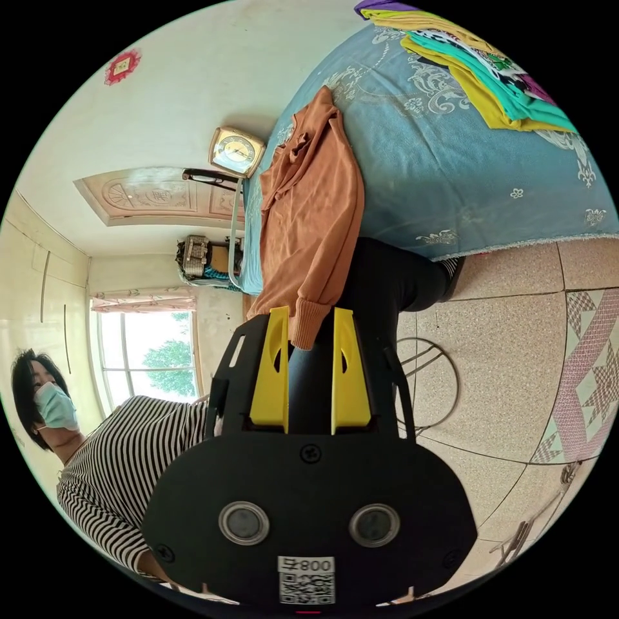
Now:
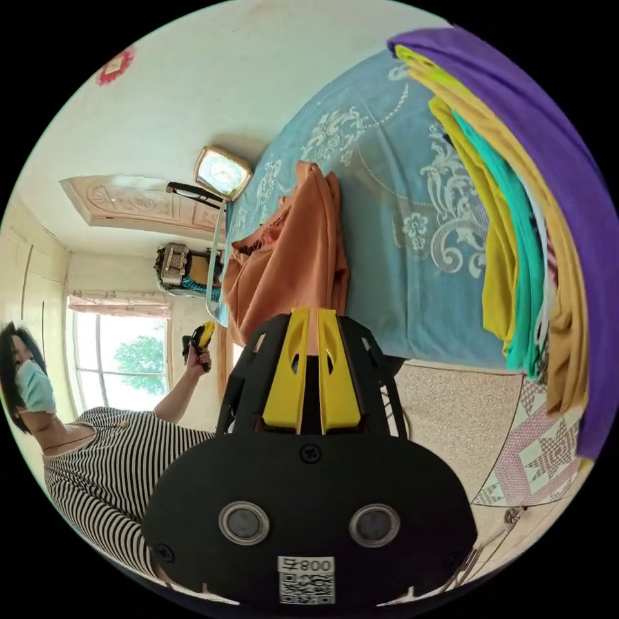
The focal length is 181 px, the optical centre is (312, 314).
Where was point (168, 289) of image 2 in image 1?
[191, 280]
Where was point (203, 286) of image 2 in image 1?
[225, 274]
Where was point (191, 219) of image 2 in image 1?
[208, 208]
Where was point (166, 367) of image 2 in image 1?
[193, 359]
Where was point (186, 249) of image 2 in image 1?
[205, 239]
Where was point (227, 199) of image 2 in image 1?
[242, 177]
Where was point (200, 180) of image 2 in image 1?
[215, 162]
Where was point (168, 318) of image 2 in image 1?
[193, 310]
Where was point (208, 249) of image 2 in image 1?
[227, 237]
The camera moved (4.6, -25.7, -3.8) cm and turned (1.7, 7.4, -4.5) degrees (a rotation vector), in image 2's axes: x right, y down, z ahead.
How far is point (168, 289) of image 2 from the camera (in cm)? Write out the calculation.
Match in image 1: (191, 280)
Lens distortion: too large to triangulate
Estimated depth ≈ 242.4 cm
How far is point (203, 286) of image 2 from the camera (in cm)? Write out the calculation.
Match in image 1: (225, 274)
Lens distortion: too large to triangulate
Estimated depth ≈ 272.2 cm
